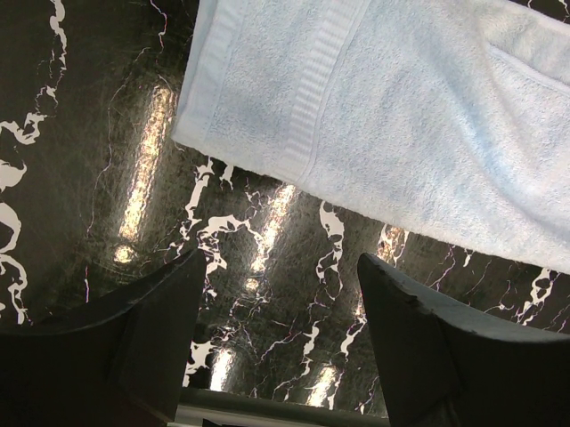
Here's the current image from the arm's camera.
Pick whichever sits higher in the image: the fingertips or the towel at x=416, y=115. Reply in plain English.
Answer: In the image, the towel at x=416, y=115 appears higher than the fingertips.
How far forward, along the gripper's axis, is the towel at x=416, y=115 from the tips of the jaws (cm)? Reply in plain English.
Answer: In the pointing direction, the distance still to close between the jaws and the towel at x=416, y=115 is 12.2 cm.
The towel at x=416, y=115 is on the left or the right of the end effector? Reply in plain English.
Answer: To grasp the towel at x=416, y=115, the jaws have to slide right.
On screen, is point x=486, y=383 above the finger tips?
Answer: No.
